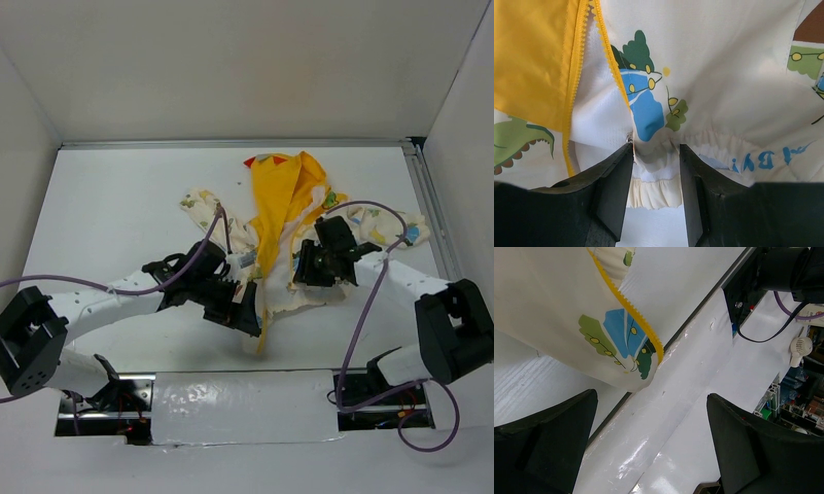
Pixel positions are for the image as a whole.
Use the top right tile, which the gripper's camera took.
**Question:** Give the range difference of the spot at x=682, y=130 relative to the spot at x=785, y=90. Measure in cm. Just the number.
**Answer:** 2.7

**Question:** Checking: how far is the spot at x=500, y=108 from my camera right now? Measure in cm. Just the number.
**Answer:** 14.3

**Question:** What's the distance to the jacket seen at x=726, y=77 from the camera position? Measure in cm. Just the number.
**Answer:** 13.7

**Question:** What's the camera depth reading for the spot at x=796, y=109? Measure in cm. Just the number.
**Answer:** 13.1

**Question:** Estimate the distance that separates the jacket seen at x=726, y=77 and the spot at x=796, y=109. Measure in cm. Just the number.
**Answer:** 5.0

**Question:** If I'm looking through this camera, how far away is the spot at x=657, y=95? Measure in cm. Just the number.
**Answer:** 14.1

